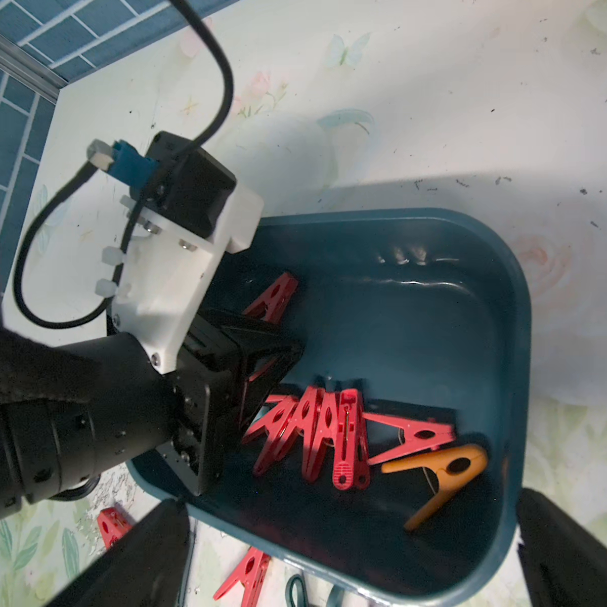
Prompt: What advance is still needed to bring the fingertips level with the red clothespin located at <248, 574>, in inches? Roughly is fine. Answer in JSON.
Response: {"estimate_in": 3}

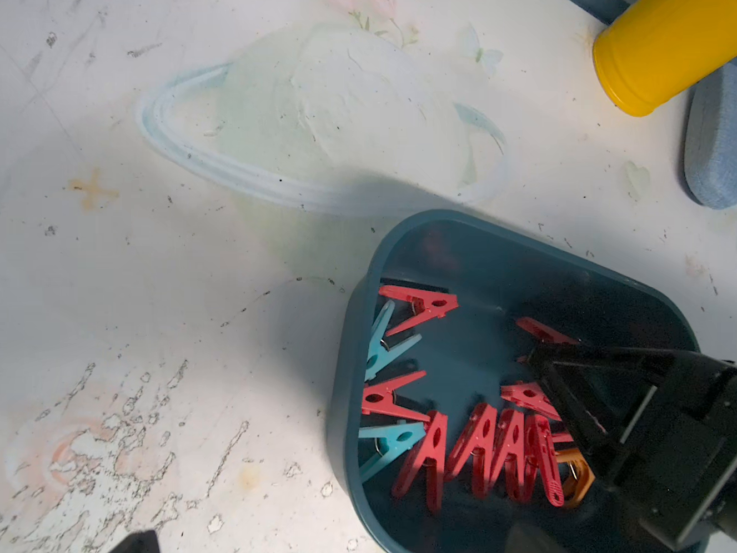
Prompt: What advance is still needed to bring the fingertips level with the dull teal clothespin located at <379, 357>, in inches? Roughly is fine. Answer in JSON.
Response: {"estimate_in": 5}

